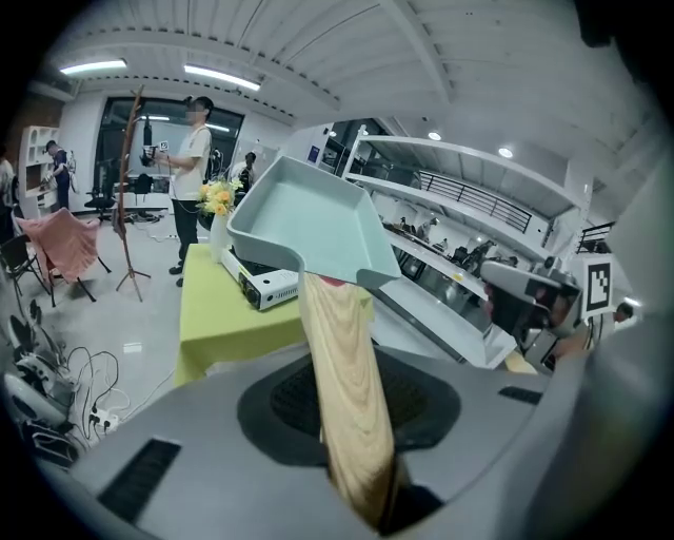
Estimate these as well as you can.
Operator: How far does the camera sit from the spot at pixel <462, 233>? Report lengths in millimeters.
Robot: 1433 millimeters
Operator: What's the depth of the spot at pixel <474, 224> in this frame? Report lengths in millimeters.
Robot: 1110 millimeters
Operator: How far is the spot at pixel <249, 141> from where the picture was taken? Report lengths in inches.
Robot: 103.4 inches
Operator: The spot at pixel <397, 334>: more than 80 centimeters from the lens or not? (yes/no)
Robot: Yes
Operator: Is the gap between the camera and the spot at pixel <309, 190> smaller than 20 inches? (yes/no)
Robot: Yes
